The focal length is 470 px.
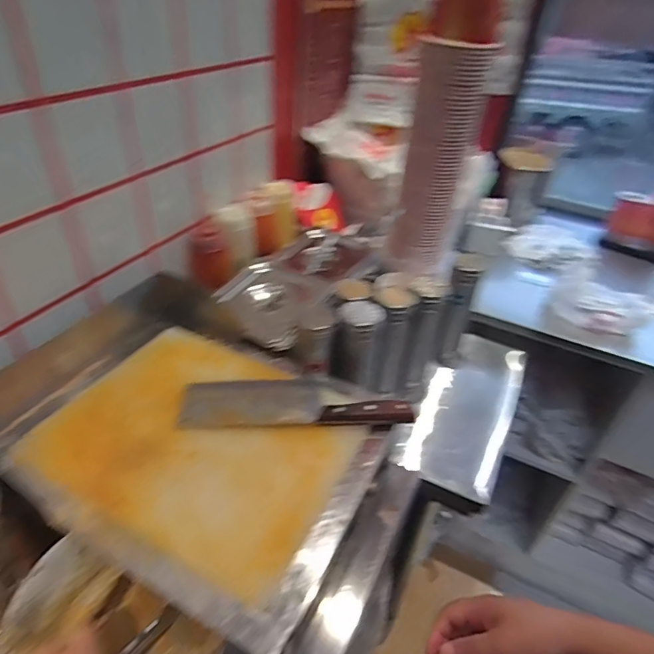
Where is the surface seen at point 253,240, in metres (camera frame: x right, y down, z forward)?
(-0.139, -0.163, 0.885)

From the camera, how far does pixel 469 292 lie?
32.55 inches

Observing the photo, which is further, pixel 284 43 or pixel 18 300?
pixel 284 43

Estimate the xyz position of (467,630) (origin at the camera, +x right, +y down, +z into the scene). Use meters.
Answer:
(0.128, 0.277, 0.427)

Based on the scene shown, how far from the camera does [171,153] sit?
0.708m

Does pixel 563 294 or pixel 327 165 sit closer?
pixel 563 294

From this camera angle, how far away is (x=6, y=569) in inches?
19.08

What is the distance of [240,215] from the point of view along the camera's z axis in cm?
86.1

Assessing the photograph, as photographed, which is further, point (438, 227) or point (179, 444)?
point (438, 227)

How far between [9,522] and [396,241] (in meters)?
0.800

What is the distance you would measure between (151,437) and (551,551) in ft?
4.156

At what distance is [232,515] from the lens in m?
0.504

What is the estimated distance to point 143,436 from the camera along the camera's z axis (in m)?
0.562

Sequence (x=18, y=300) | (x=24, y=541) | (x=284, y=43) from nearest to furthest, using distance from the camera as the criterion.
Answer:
(x=24, y=541) < (x=18, y=300) < (x=284, y=43)

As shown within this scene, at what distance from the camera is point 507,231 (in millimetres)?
1185

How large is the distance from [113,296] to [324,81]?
685 mm

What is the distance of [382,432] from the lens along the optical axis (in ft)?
1.975

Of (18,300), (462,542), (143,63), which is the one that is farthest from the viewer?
(462,542)

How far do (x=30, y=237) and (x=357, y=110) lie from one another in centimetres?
82.9

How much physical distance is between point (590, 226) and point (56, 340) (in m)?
1.278

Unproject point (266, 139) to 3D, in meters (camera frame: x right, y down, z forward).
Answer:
(-0.120, -0.370, 0.920)

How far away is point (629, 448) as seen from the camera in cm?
99.2

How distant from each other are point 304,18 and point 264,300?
21.87 inches
